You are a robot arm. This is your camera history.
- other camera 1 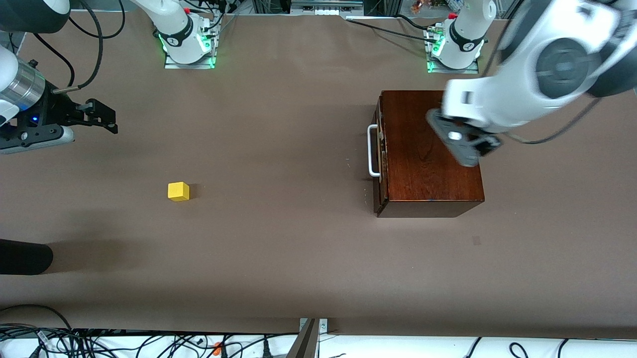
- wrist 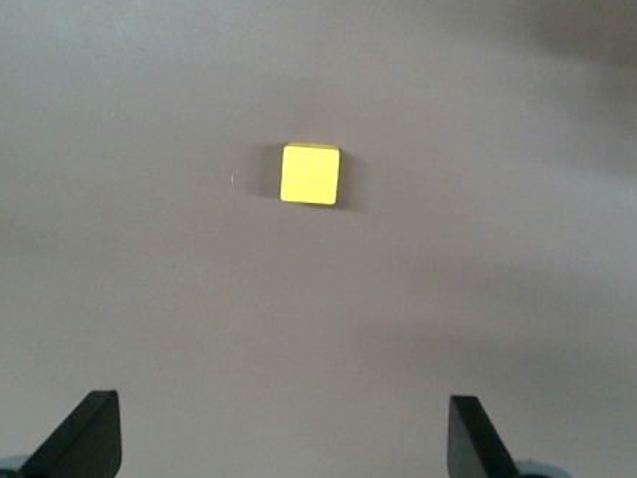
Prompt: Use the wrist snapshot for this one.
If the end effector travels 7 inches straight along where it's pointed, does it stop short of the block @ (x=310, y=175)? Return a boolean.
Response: True

